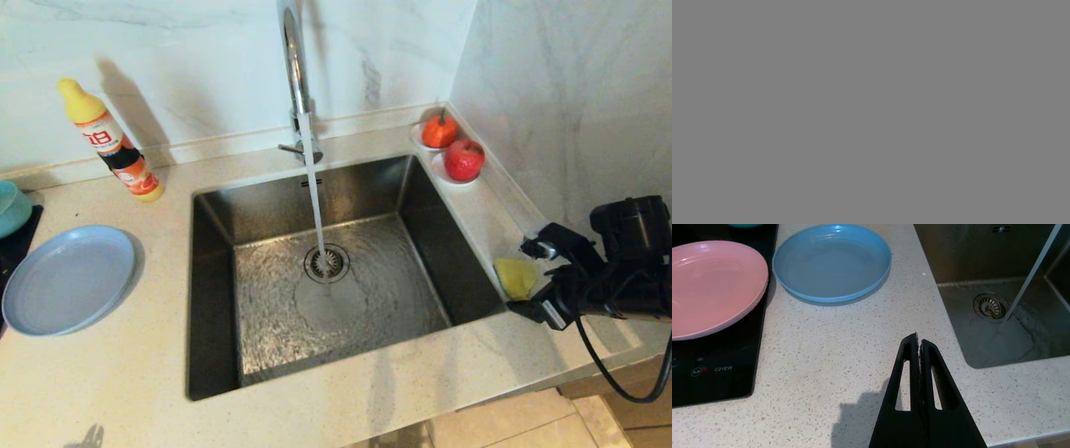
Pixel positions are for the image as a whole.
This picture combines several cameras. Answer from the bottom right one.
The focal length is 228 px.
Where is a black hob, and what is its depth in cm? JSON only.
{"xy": [712, 371], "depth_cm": 28.2}
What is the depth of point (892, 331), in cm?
33.5
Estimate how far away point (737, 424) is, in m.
0.254
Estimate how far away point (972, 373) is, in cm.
30.6
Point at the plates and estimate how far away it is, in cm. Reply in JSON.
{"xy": [831, 262], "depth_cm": 40.4}
